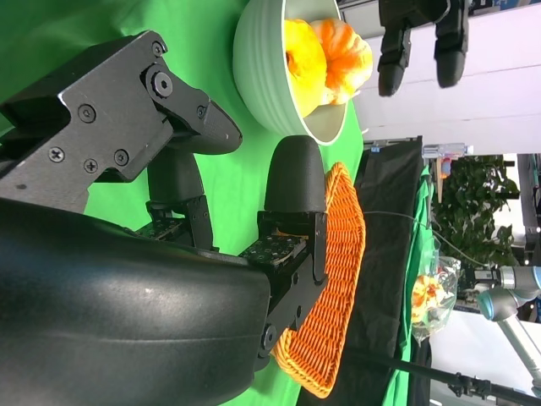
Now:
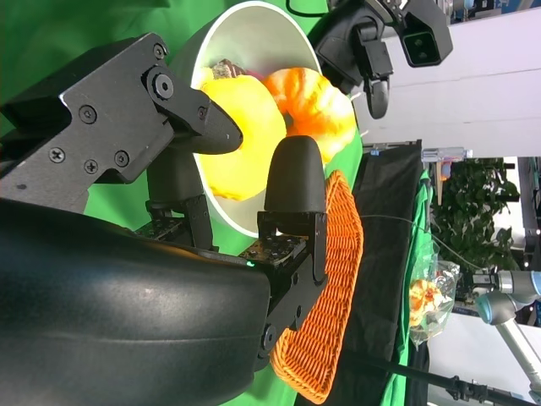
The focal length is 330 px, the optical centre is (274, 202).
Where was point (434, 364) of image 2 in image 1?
[436, 361]
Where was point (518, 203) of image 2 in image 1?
[518, 201]
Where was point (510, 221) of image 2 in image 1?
[510, 218]
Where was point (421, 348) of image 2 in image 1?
[423, 345]
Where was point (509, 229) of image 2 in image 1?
[509, 227]
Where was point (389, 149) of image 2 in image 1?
[389, 145]
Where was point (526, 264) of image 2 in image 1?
[526, 262]
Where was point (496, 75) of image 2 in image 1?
[496, 72]
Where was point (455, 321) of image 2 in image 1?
[456, 319]
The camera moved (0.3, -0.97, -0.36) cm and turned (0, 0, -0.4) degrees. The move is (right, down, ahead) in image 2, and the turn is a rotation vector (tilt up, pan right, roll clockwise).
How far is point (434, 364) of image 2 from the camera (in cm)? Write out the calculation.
Match in image 1: (436, 361)
Lens distortion: small
With the camera's turn undone = (436, 361) rotated by (0, 0, 0.4) degrees = (435, 362)
Parallax in y = 362 − 364 = -2 px, too small to triangulate
Depth ≈ 176.5 cm
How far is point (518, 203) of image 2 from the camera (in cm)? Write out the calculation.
Match in image 1: (518, 201)
Lens distortion: small
With the camera's turn undone = (518, 201) rotated by (0, 0, 0.4) degrees = (518, 203)
Parallax in x = 518 − 518 = 0 px, too small to triangulate
Depth ≈ 449.4 cm
